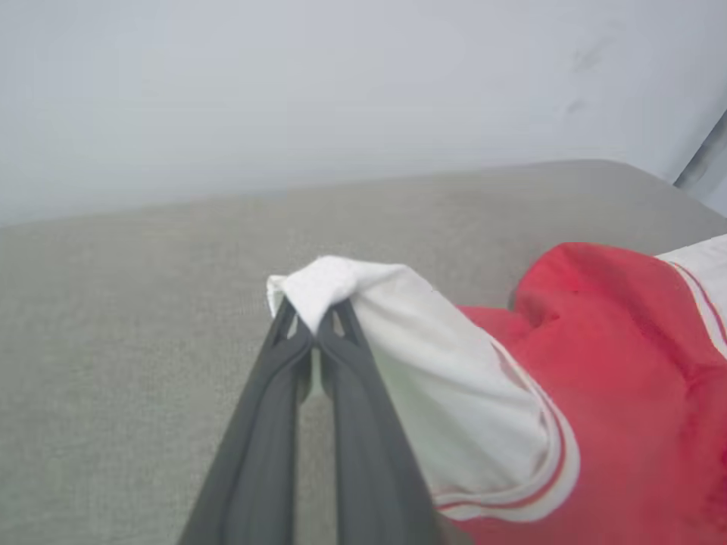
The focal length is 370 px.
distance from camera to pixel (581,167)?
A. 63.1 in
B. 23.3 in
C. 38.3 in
B.
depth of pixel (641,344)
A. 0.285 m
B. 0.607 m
A.
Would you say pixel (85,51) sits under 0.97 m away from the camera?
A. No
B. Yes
B.
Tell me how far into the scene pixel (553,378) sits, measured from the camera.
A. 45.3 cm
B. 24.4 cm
B.
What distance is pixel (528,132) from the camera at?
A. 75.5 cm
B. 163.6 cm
A.
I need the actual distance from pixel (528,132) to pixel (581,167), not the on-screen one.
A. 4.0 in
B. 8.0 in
B.
